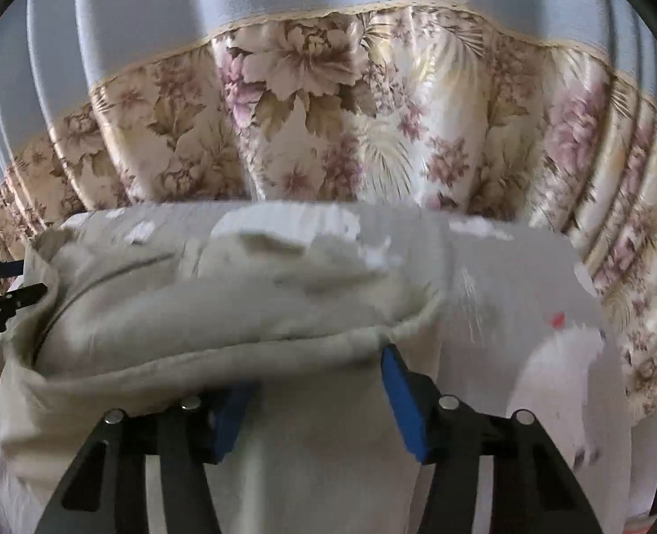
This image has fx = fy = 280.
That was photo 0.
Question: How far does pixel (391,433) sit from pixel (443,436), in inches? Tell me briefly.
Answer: Straight line: 3.6 inches.

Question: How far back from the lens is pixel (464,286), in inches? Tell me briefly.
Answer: Roughly 8.5 inches.

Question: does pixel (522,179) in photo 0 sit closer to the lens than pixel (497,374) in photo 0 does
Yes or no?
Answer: No

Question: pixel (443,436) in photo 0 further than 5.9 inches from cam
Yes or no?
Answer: No

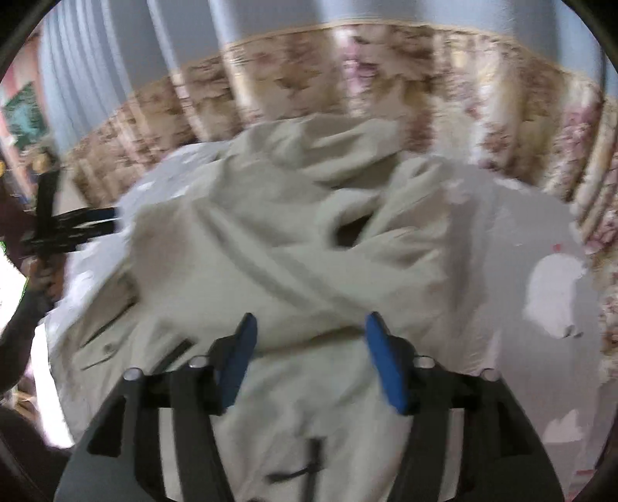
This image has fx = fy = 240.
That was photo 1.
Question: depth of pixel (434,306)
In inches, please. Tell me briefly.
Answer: Roughly 6.9 inches from the viewpoint.

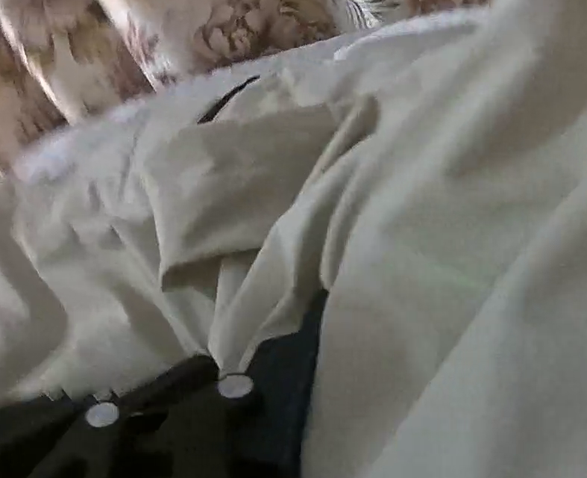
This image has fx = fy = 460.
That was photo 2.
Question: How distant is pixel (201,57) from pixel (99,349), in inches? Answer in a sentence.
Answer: It comes to 14.5 inches.

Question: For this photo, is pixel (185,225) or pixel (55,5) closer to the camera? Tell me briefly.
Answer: Pixel (185,225), it seems.

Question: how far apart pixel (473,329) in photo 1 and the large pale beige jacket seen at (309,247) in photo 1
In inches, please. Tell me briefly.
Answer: Straight line: 6.6 inches.

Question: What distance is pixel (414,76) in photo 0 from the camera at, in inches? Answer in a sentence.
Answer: I'd say 9.1 inches.

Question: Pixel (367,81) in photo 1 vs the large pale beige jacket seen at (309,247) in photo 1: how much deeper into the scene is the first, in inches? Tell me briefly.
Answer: Just about 5.3 inches.

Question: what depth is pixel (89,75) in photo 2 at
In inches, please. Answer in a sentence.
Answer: The camera is 22.8 inches from pixel (89,75) in photo 2.

